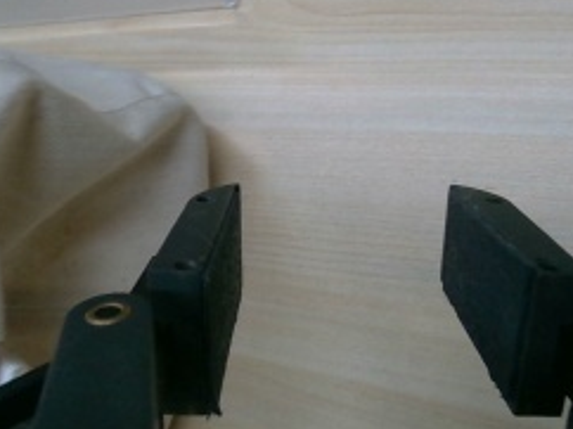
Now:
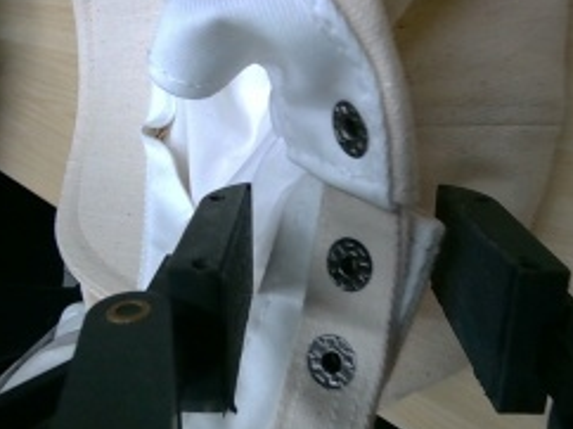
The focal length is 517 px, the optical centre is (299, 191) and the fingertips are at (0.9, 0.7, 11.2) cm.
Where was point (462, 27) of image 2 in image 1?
[114, 239]
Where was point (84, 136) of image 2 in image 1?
out of view
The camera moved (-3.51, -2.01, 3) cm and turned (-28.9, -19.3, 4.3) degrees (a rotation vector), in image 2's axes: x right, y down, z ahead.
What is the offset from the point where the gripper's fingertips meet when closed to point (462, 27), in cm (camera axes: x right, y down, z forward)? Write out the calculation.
Match in image 1: (114, 239)
Lens distortion: small
With the camera's turn undone = (114, 239) rotated by (28.9, 19.3, -4.3) degrees = (286, -24)
Parallax in x = 286 − 462 = -176 px
Pixels from centre = 286 − 299 = -13 px
Depth = (focal length × move right − pixels from centre × move ahead) / parallax = (517 × (-3.51) − (-13) × 3) / (-176) = (-1814.67 − (-39)) / (-176) = -1775.67 / (-176) = 10.1 cm
Right of the camera = (x − centre x) × depth / focal length = (462 − 299) × 10.1 / 517 = 3.2 cm
Down from the camera = (y − centre y) × depth / focal length = (27 − 191) × 10.1 / 517 = -3.2 cm
Offset = (right, down, depth) − fingertips = (3.2, -3.2, 10.1) − (0.9, 0.7, 11.2) = (2.3, -3.9, -1.1) cm
Between the fingers? no
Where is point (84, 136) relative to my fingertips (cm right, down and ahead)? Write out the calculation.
Match in image 1: out of view, so can't triangulate
Estimated depth ≈ 26.7 cm
Right of the camera = (x − centre x) × depth / focal length = (84 − 299) × 26.7 / 517 = -11.1 cm
Down from the camera = (y − centre y) × depth / focal length = (136 − 191) × 26.7 / 517 = -2.8 cm
Offset = (right, down, depth) − fingertips = (-11.1, -2.8, 26.7) − (0.9, 0.7, 11.2) = (-12.0, -3.5, 15.5) cm
Between the fingers? no
